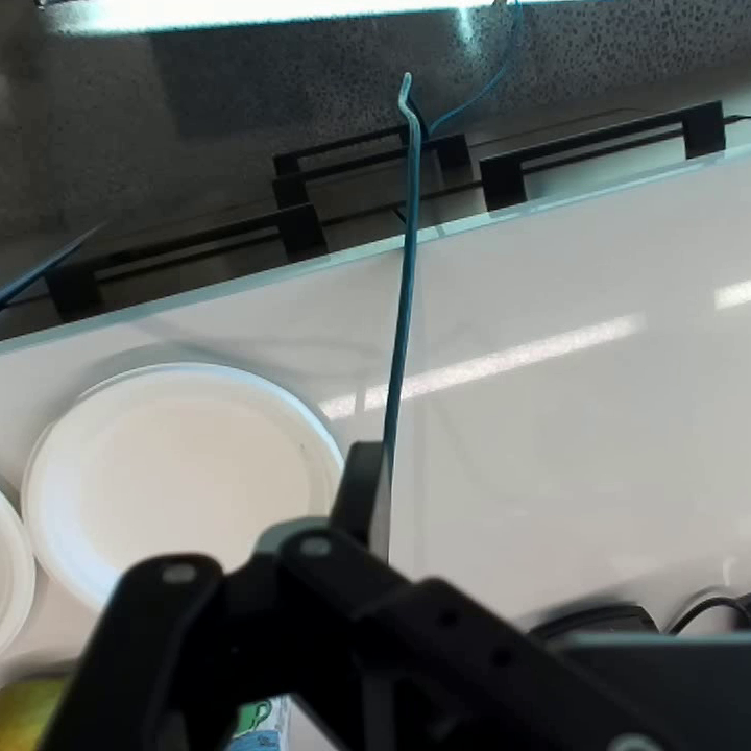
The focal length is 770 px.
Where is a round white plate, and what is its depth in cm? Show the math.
Location: (190, 457)
Endpoints: (23, 517), (324, 427)
Apparent size = √((324 - 23)² + (517 - 427)²) = 314 px
Real size ≈ 22.3 cm
Distance from the camera = focal length · real size / apparent size = 770 · 22.3 / 314 = 54.7 cm
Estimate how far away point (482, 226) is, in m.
0.54
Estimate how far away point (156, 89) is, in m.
1.36
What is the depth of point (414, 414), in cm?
58.1
